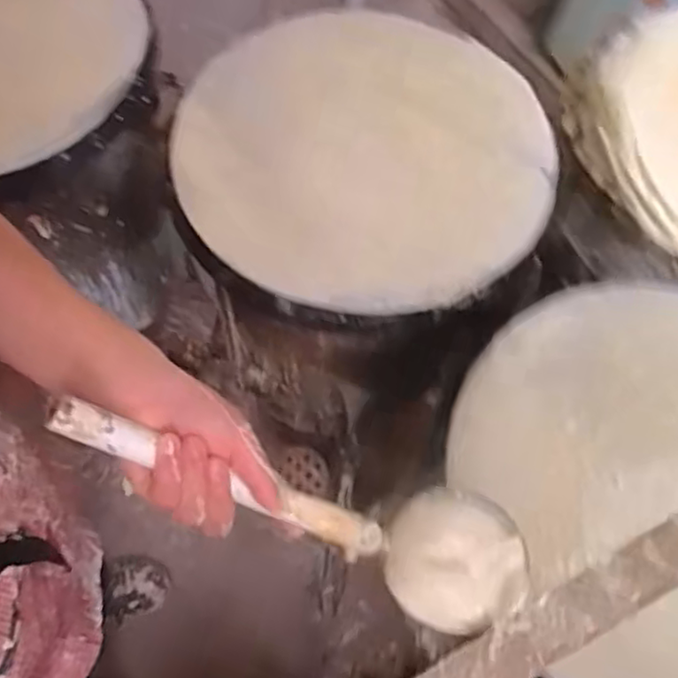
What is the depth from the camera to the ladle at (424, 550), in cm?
42.7
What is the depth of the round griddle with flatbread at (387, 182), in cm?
71.0
